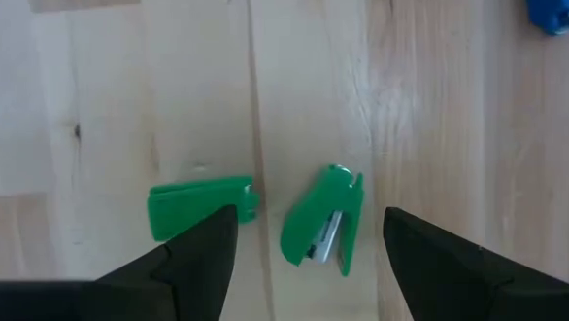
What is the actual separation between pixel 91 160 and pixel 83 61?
0.041m

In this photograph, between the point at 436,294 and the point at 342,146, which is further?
the point at 342,146

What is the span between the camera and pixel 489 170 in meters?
0.123

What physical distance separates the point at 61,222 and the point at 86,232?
0.039 ft

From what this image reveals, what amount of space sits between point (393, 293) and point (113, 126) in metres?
0.135

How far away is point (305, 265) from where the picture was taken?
0.428ft

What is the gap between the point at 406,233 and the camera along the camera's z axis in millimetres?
89

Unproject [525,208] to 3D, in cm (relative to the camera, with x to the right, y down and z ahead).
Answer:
(9.5, 1.9, 12.4)

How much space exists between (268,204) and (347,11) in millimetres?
81

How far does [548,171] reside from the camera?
4.80 inches

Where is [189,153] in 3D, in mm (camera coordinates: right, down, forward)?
(-39, -3, 129)

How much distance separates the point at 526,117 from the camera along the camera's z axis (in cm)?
12.1

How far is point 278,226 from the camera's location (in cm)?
13.0

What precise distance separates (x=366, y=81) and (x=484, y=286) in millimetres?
84

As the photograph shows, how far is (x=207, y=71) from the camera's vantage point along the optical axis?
126 millimetres

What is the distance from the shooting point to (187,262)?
6.6cm

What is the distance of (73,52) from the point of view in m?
0.128

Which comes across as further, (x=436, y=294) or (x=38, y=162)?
(x=38, y=162)

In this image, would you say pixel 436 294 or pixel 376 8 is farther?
pixel 376 8

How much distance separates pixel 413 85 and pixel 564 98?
2.24 inches

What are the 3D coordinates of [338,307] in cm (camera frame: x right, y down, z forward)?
(2.3, 6.2, 13.1)
